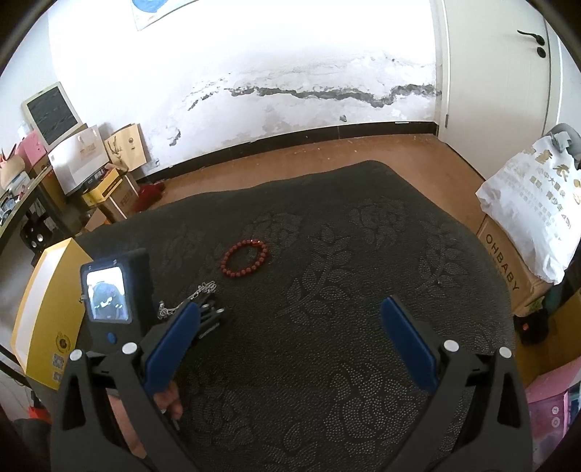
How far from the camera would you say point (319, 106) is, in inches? It's 50 in away.
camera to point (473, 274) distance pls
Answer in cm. Around 22 cm.
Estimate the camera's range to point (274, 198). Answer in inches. Roughly 15 in from the viewpoint.
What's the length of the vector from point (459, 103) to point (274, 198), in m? approx 1.47 m
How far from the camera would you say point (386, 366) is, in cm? Maybe 18 cm.
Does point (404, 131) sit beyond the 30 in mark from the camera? yes
